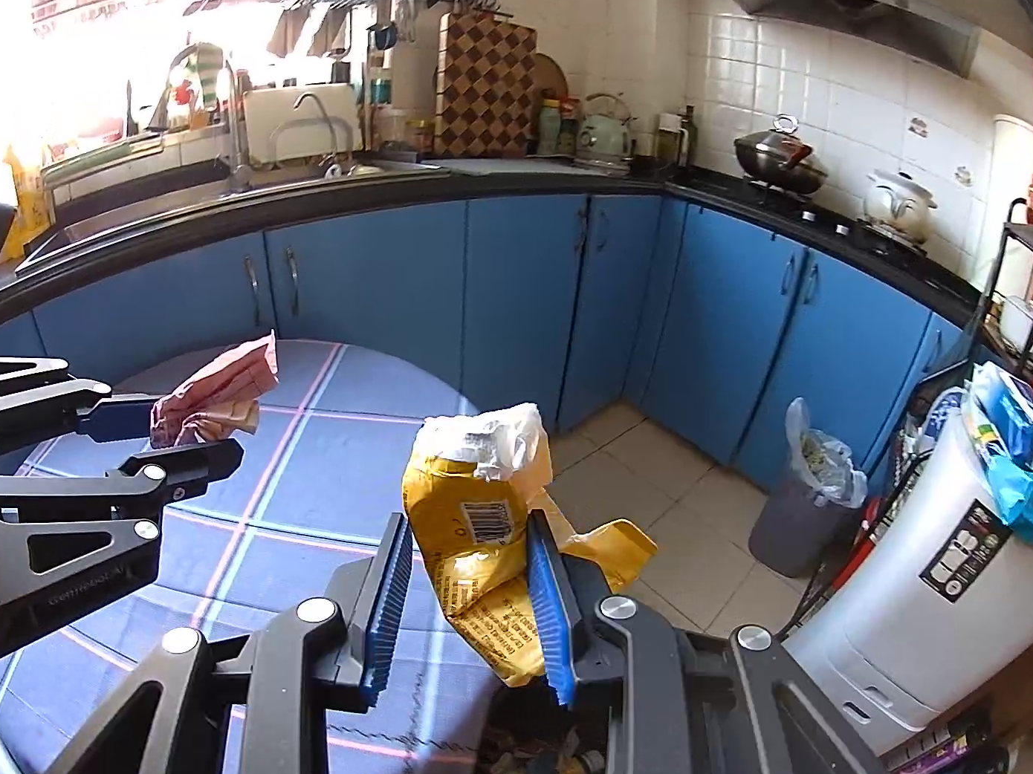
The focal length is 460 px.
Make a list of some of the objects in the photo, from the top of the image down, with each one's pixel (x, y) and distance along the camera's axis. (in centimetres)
checkered wooden cutting board: [485, 104]; 107.3 cm
kettle: [604, 140]; 125.6 cm
gray trash can: [797, 523]; 87.2 cm

